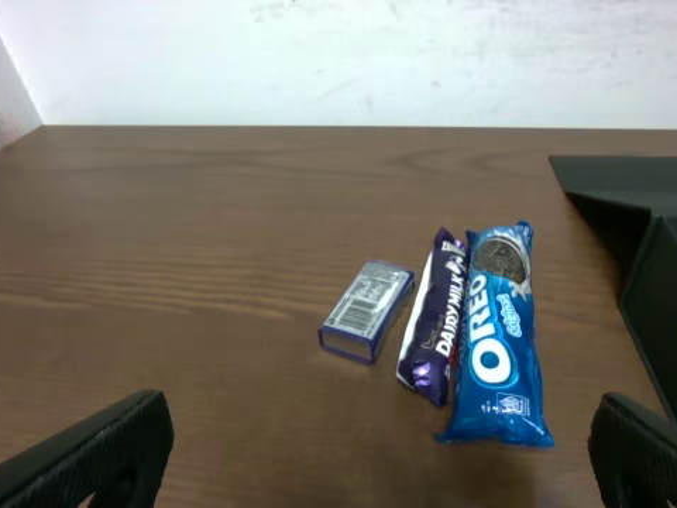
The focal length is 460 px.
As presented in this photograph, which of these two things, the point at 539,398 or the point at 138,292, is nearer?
the point at 539,398

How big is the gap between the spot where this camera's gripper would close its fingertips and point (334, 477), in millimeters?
171

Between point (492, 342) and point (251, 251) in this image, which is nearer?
point (492, 342)

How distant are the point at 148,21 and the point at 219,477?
57.6cm

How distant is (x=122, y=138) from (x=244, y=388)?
1.549 ft

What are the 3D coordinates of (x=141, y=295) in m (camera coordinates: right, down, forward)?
(-0.154, 0.033, 0.374)

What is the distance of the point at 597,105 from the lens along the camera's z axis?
55.5 cm

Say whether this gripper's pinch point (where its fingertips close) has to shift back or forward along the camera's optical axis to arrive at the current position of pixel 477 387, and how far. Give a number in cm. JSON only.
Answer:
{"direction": "forward", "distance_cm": 14.3}

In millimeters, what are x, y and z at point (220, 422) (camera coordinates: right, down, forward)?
(-69, 100, 277)

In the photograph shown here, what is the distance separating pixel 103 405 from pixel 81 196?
0.299 m

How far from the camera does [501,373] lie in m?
0.239

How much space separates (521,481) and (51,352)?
12.47 inches

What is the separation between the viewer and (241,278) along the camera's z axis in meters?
0.379

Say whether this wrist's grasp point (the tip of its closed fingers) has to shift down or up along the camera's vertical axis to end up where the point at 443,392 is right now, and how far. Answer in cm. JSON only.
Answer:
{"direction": "down", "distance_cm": 4.6}

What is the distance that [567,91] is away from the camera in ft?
1.813

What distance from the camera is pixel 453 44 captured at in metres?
0.549

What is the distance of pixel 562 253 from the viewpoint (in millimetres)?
371

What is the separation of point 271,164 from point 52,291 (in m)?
0.254

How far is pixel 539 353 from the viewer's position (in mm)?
292

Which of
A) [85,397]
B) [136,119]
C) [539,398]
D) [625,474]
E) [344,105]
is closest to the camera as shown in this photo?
[625,474]

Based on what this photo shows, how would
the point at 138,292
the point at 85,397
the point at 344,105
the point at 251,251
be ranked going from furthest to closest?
the point at 344,105
the point at 251,251
the point at 138,292
the point at 85,397

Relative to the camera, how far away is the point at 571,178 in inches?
18.19

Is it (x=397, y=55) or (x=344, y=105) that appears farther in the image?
(x=344, y=105)

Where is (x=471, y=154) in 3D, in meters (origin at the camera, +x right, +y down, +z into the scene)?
(0.156, -0.116, 0.523)

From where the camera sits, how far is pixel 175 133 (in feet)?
2.093

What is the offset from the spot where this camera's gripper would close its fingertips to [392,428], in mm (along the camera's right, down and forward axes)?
(24, 67, 167)

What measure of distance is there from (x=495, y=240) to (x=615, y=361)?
0.112 m
